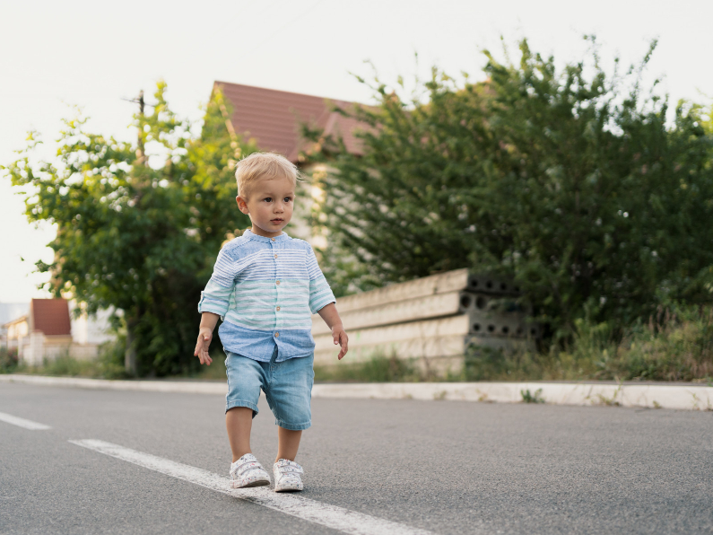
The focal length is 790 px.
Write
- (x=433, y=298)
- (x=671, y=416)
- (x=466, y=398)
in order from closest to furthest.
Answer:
(x=671, y=416)
(x=466, y=398)
(x=433, y=298)

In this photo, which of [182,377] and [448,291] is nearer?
[448,291]

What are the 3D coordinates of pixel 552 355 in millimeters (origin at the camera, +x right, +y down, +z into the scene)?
(2309, 1039, 9327)

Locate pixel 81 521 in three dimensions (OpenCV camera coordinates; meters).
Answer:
(-1.03, 0.96, 2.96)

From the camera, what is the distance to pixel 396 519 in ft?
9.27

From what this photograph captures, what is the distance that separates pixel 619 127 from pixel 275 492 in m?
7.25

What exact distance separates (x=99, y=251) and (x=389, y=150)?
8.10m

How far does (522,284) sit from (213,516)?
7345 millimetres

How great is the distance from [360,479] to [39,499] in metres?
1.44

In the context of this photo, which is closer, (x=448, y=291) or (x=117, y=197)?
(x=448, y=291)

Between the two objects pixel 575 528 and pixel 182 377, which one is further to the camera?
pixel 182 377

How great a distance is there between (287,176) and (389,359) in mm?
8449

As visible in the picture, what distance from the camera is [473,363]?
1029 cm

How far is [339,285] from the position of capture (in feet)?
48.8

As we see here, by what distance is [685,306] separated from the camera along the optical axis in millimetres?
8555

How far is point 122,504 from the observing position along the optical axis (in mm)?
3264

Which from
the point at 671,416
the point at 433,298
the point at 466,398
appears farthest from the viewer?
the point at 433,298

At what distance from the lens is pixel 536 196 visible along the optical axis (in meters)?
9.39

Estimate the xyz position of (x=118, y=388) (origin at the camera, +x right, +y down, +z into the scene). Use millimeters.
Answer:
(-5543, 2813, 18365)

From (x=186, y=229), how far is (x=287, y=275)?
1593 centimetres

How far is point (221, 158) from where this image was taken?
60.7ft

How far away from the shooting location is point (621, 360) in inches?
317

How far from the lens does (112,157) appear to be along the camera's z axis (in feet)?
57.3
